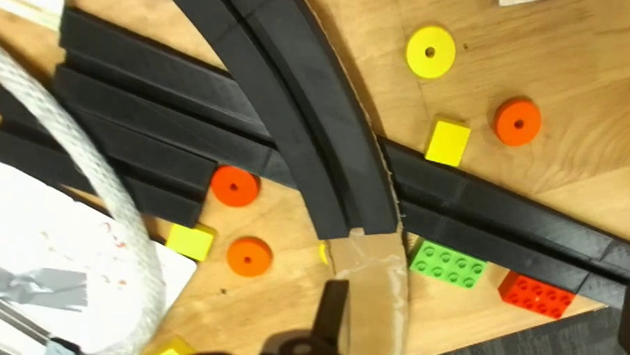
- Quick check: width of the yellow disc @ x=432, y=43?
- Somewhere near 3.5cm.
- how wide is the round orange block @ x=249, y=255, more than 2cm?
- yes
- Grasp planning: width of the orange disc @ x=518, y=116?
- About 3.7cm.
